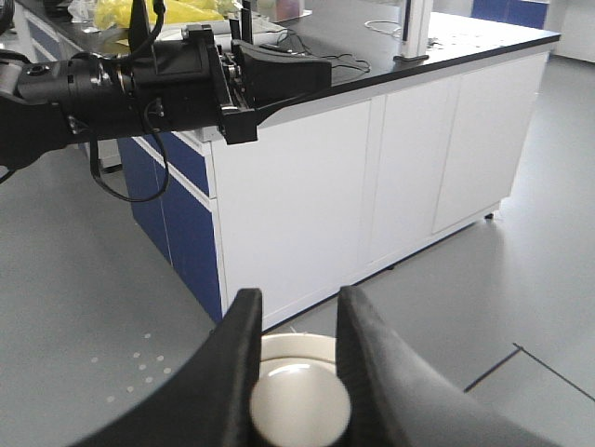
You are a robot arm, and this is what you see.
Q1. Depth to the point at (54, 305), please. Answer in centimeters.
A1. About 154.4 cm from the camera.

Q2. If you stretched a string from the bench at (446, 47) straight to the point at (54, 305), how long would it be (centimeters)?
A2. Straight line: 151.4 cm.

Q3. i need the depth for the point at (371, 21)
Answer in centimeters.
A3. That's 181.3 cm.

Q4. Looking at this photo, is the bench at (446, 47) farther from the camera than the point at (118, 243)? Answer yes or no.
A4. No

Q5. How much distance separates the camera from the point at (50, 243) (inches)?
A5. 73.2 in from the camera.

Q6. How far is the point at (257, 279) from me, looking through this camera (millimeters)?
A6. The point at (257, 279) sits about 1286 mm away.

